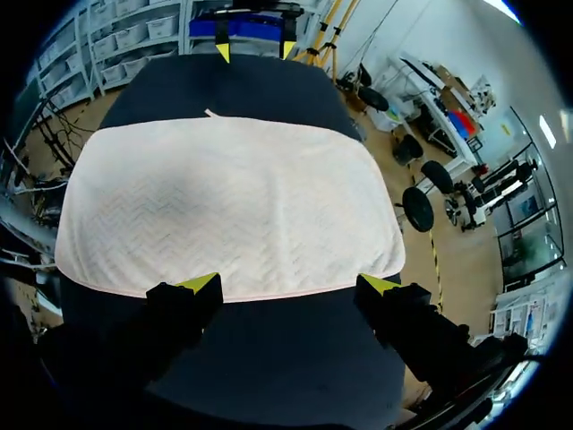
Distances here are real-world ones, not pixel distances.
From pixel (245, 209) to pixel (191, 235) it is 96 mm.
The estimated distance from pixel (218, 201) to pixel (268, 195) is 82 mm.
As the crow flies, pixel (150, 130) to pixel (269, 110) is 272 mm.
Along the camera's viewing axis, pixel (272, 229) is 292 mm out.
